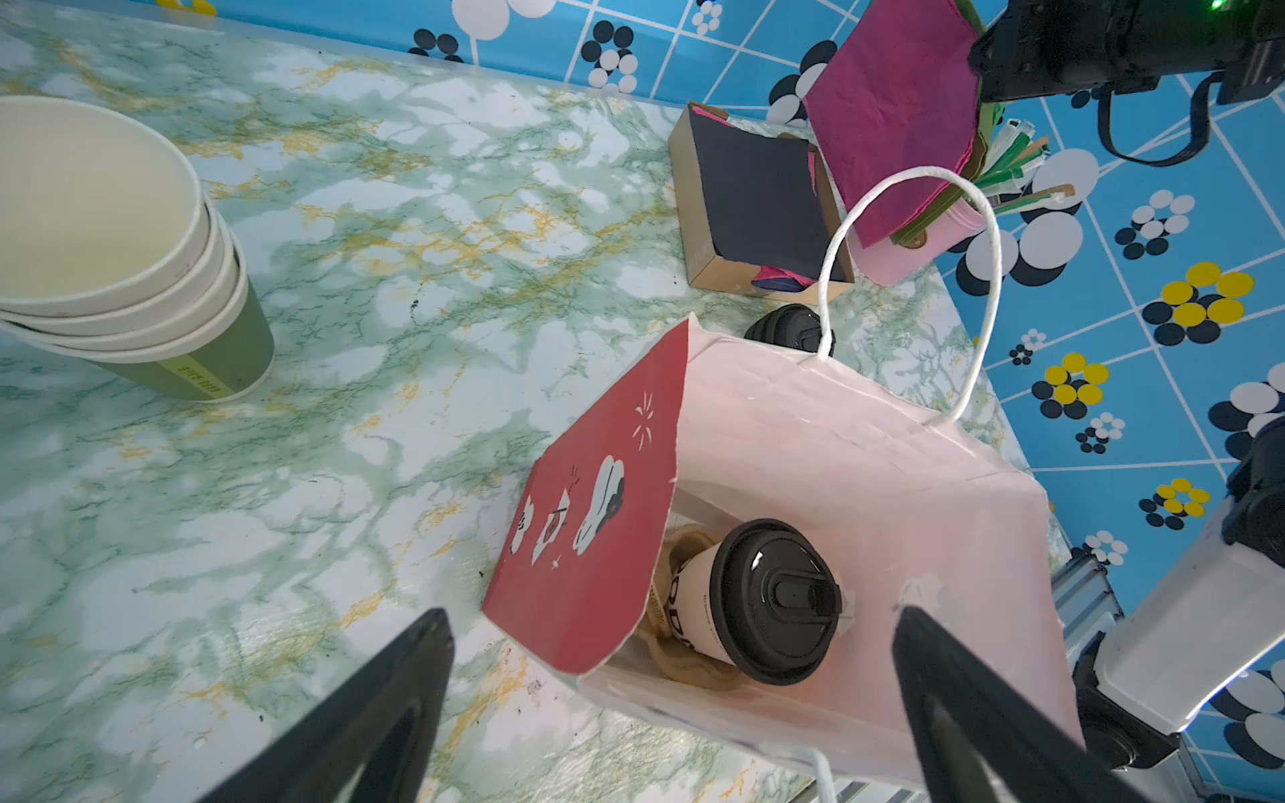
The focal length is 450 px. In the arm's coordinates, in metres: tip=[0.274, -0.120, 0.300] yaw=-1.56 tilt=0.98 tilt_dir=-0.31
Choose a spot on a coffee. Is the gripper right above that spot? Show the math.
Coffee: at (758, 597)
Going straight down, the gripper lands at: (617, 624)
Gap right in the picture ~ 0.129 m
Gap up in the picture ~ 0.006 m
Picture right, in the arm's axes = (cos(yaw), sin(yaw)) = (cos(-1.56), sin(-1.56)) = (0.011, -1.000)
Picture up, in the arm's axes = (-sin(yaw), cos(yaw)) = (1.000, 0.011)
Move = gap right * picture right + gap up * picture up = 0.129 * (0.011, -1.000) + 0.006 * (1.000, 0.011) = (0.007, -0.129) m
New position = tip + move = (0.274, -0.120) + (0.007, -0.129) = (0.281, -0.249) m
Distance to move = sqrt(0.007**2 + (-0.129)**2) = 0.129 m
Lined up (within 0.02 m)? 0.129 >= 0.02, so no
